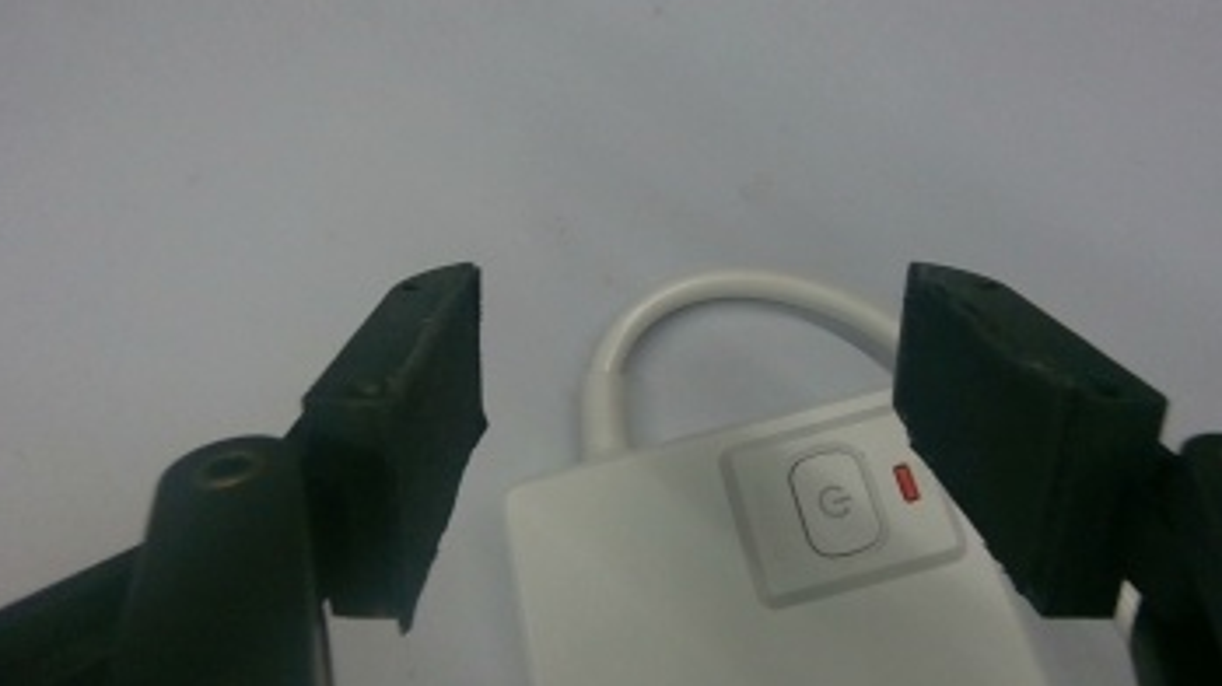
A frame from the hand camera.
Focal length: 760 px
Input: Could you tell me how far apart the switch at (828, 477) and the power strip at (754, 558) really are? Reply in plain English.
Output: Close to 1.9cm.
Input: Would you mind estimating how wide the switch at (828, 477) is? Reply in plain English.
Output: 1.3cm wide.
